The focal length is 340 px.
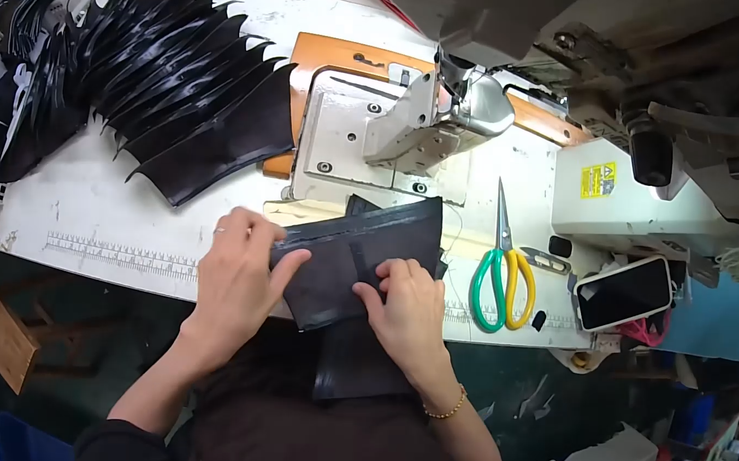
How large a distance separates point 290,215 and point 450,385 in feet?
0.811

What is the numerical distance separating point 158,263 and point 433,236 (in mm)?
314

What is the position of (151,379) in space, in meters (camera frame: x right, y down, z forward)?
(-0.196, 0.133, 0.235)

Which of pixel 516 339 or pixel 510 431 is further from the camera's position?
pixel 510 431

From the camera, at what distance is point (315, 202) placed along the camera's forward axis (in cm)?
37.2

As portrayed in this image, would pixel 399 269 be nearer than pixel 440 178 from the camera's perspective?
Yes

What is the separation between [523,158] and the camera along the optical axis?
0.431 meters

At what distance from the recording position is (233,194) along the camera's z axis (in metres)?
0.355

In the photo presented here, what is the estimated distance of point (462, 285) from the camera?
40.1cm

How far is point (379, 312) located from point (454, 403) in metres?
0.120

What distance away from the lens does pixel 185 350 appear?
0.237m

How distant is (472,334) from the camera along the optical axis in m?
0.396

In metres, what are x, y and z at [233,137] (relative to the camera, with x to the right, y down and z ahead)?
(-0.147, -0.106, 0.340)

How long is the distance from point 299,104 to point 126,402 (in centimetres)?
37.7

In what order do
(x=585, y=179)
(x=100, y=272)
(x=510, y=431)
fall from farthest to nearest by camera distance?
(x=510, y=431)
(x=585, y=179)
(x=100, y=272)

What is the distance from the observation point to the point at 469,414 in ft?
1.009

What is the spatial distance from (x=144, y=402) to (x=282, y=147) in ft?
0.985

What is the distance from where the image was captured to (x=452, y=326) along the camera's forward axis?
1.285 feet

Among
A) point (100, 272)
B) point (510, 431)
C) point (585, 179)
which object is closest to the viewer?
point (100, 272)

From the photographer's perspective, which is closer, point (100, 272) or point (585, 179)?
point (100, 272)

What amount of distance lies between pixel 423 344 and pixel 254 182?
249mm

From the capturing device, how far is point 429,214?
0.387 m

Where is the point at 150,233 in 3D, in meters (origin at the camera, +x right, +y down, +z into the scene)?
(-0.247, -0.002, 0.323)
